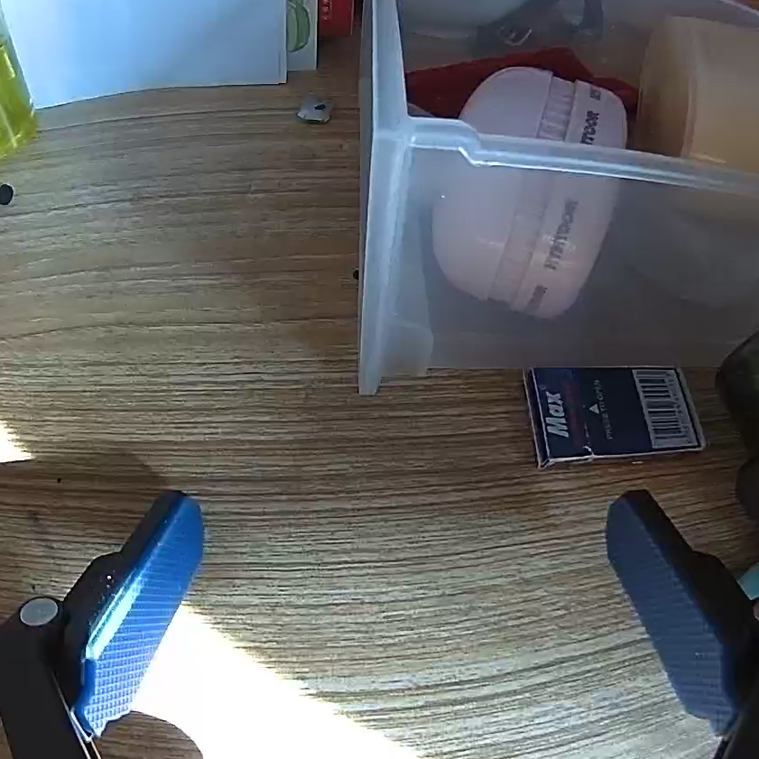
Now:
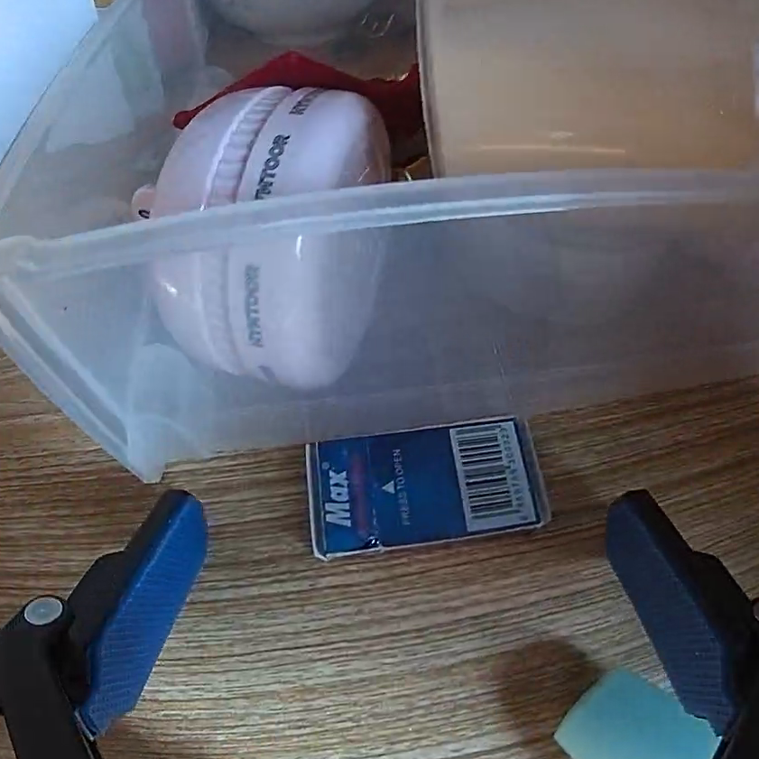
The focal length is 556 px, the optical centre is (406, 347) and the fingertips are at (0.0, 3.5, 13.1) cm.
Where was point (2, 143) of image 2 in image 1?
[142, 69]
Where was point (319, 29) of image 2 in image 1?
[461, 26]
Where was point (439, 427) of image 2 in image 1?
[622, 367]
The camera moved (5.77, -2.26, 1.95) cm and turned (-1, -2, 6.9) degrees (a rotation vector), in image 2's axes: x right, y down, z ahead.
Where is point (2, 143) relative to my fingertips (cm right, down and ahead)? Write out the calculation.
In image 1: (142, 69)
Lens distortion: too large to triangulate
Depth ≈ 18.9 cm
Right of the camera ≈ -18.2 cm
Down from the camera ≈ -9.2 cm
From the fingertips = (right, down, depth) - fingertips = (-18.2, -9.2, 18.9) - (0.0, 3.5, 13.1) = (-18.2, -12.7, 5.8) cm
Between the fingers? no
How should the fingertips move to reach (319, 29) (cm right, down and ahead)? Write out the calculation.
In image 1: (461, 26)
Lens distortion: too large to triangulate
Depth ≈ 19.0 cm
Right of the camera ≈ -3.4 cm
Down from the camera ≈ -12.4 cm
From the fingertips = (right, down, depth) - fingertips = (-3.4, -12.4, 19.0) - (0.0, 3.5, 13.1) = (-3.4, -15.9, 5.9) cm
Between the fingers? no
